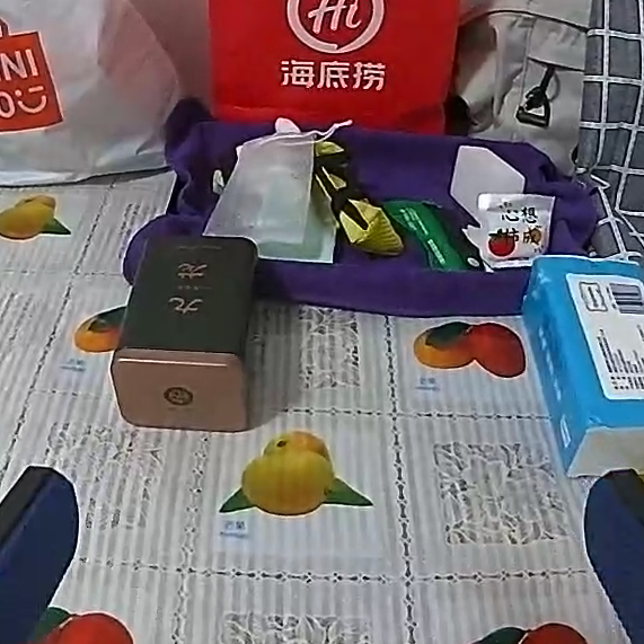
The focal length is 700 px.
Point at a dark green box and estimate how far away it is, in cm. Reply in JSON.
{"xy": [186, 333], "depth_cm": 40.8}
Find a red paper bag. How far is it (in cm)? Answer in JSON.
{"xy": [336, 0], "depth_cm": 57.6}
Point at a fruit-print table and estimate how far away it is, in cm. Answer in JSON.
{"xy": [322, 587], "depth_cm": 35.6}
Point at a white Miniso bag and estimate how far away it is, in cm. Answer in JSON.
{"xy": [28, 33], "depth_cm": 48.7}
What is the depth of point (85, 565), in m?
0.35
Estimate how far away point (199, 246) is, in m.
0.47
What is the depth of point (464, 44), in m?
0.69
